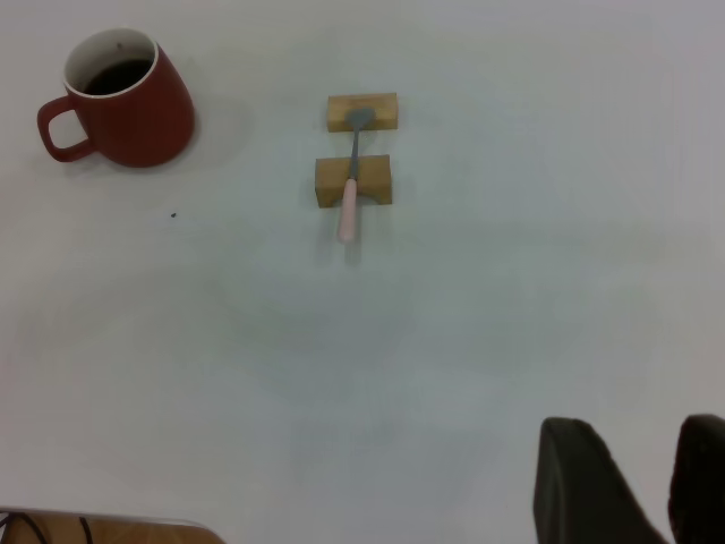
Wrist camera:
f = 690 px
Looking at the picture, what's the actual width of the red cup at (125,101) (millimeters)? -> Roughly 105 mm.
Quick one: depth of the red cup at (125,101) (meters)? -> Roughly 0.540 m.
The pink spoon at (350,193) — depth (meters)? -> Roughly 0.548 m.
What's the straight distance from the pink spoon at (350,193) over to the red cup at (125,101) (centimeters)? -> Roughly 18.9 cm.
